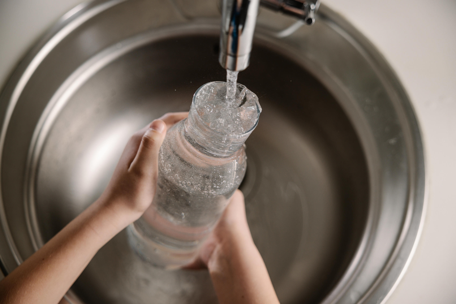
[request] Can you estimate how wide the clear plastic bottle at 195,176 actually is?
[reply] 0.070m
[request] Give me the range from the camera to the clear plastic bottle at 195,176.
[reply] 0.342m
